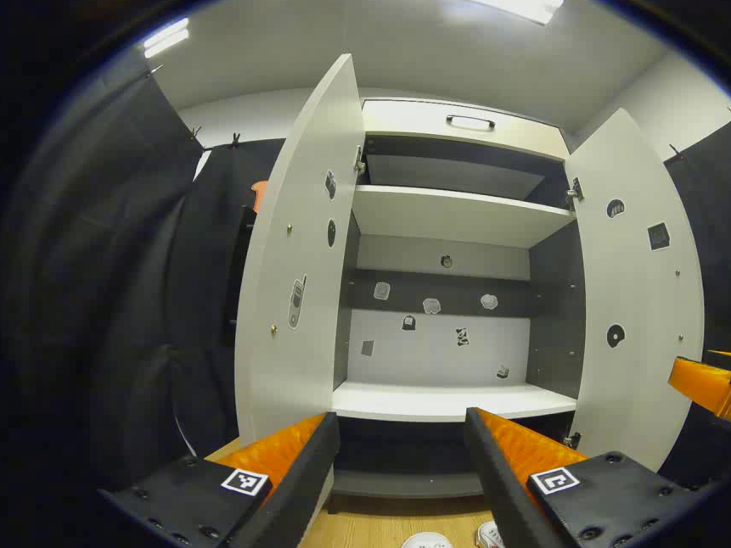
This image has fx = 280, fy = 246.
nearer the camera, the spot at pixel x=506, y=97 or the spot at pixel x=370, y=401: the spot at pixel x=370, y=401
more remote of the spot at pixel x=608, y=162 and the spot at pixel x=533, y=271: the spot at pixel x=533, y=271
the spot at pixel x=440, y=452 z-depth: 523 mm
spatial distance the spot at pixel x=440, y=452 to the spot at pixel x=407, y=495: 227 mm
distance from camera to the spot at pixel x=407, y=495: 333 mm
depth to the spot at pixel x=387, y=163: 664 mm
